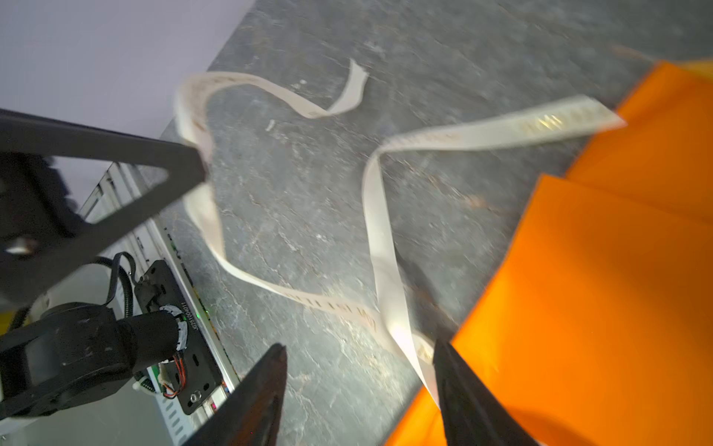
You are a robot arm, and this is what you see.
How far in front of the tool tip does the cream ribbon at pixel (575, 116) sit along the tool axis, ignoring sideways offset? 17.2 centimetres.
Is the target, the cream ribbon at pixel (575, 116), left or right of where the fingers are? Right.
